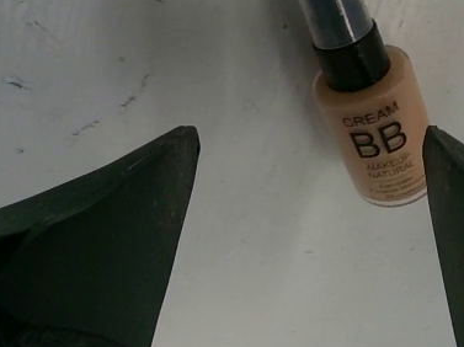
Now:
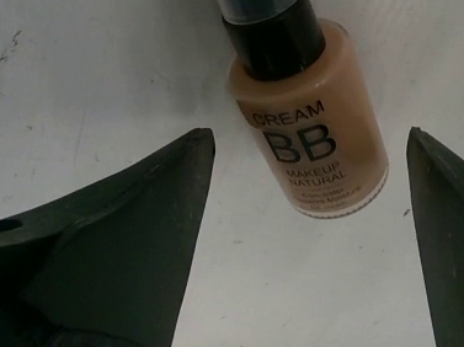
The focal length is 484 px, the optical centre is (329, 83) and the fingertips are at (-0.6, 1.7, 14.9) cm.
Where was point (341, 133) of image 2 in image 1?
[409, 129]
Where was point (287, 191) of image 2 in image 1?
[364, 185]
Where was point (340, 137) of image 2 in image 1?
[408, 132]
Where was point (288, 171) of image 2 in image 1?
[369, 165]
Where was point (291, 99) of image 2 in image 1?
[371, 103]
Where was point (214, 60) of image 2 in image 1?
[293, 86]
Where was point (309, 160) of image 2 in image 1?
[387, 153]
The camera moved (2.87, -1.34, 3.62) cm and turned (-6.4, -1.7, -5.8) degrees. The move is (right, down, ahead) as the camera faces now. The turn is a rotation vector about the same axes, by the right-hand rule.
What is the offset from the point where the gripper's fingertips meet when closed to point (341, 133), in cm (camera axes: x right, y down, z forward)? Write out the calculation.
Same point in image 1: (409, 129)
Lens distortion: small
Without the rotation = (409, 129) rotated by (6.4, 1.7, 5.8) degrees = (421, 84)
Disparity in x = 421 − 341 = 80 px
Pixels from centre = 421 − 329 = 92 px
Depth = (focal length × move right − pixels from centre × move ahead) ÷ disparity = (484 × 2.87 − 92 × 3.62) ÷ 80 = (1389.08 − 333.04) ÷ 80 = 1056.04 ÷ 80 = 13.2 cm
Right of the camera = (x − centre x) × depth ÷ focal length = (341 − 329) × 13.2 ÷ 484 = 0.3 cm
Down from the camera = (y − centre y) × depth ÷ focal length = (133 − 83) × 13.2 ÷ 484 = 1.4 cm
Offset = (right, down, depth) − fingertips = (0.3, 1.4, 13.2) − (-0.6, 1.7, 14.9) = (0.9, -0.3, -1.7) cm
Would closing now pinch that exact spot? maybe
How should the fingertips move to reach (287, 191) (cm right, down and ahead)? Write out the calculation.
Same point in image 1: (364, 185)
Lens distortion: small
Without the rotation = (364, 185) rotated by (6.4, 1.7, 5.8) degrees = (370, 134)
Disparity in x = 370 − 287 = 83 px
Pixels from centre = 370 − 329 = 41 px
Depth = (focal length × move right − pixels from centre × move ahead) ÷ disparity = (484 × 2.87 − 41 × 3.62) ÷ 83 = (1389.08 − 148.42) ÷ 83 = 1240.66 ÷ 83 = 14.9 cm
Right of the camera = (x − centre x) × depth ÷ focal length = (287 − 329) × 14.9 ÷ 484 = -1.3 cm
Down from the camera = (y − centre y) × depth ÷ focal length = (191 − 83) × 14.9 ÷ 484 = 3.3 cm
Offset = (right, down, depth) − fingertips = (-1.3, 3.3, 14.9) − (-0.6, 1.7, 14.9) = (-0.7, 1.6, 0.0) cm
Would closing now pinch that exact spot? maybe
